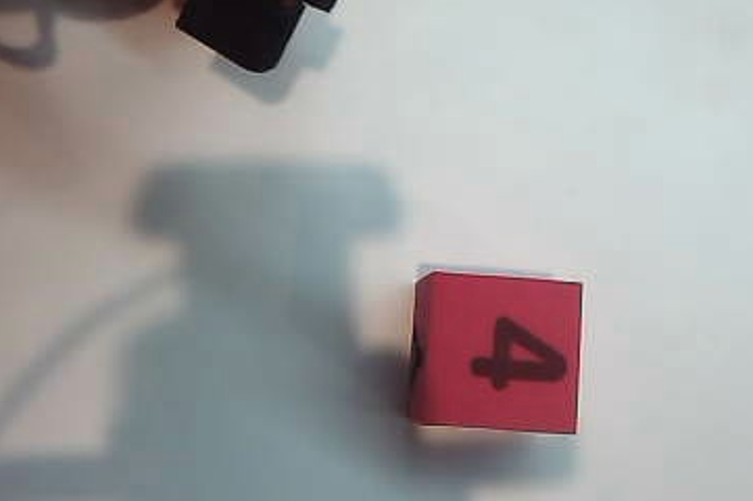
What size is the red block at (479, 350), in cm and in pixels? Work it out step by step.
True size ≈ 5.4 cm
Endpoints: (414, 347), (578, 357)
Size in pixels = √((578 - 414)² + (357 - 347)²) = 164 px
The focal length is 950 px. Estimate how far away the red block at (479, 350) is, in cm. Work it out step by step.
Depth = focal length · true size / size in pixels = 950 · 5.4 / 164 = 31.3 cm
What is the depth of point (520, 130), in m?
0.371
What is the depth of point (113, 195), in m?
0.340
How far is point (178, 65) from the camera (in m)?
0.351
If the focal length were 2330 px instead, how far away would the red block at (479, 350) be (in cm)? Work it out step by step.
Depth = focal length · true size / size in pixels = 2330 · 5.4 / 164 = 76.7 cm
